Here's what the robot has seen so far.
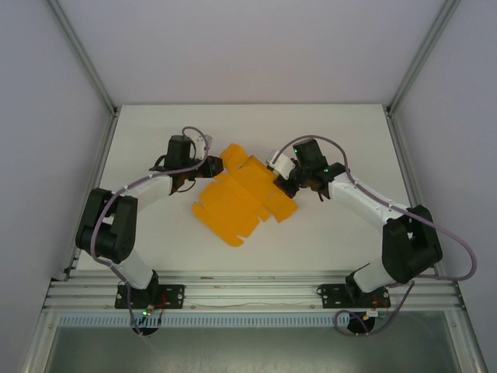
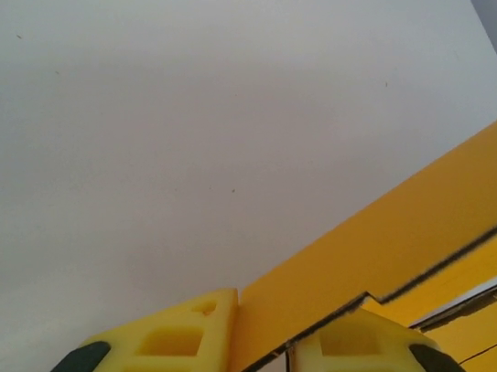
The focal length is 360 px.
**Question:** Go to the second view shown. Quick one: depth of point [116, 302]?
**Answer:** 18 cm.

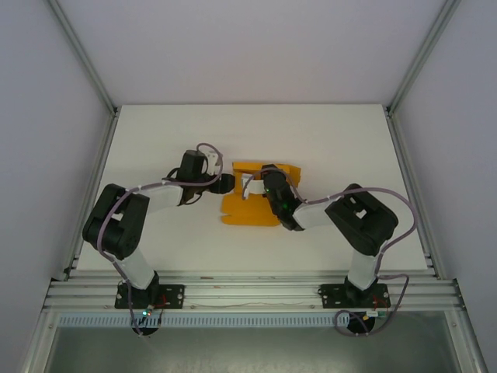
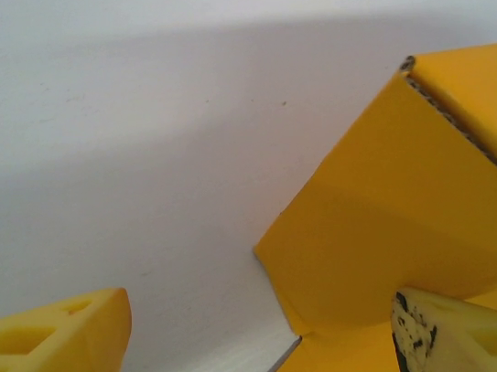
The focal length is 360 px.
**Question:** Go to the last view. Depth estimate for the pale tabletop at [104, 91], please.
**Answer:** 14 cm.

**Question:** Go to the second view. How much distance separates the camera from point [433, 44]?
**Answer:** 45 cm.

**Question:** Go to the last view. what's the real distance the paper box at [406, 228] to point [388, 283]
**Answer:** 2 cm.

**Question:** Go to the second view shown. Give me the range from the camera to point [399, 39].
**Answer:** 41 cm.

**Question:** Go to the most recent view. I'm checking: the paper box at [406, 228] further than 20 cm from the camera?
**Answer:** No.

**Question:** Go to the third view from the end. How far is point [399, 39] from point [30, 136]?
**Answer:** 39 cm.

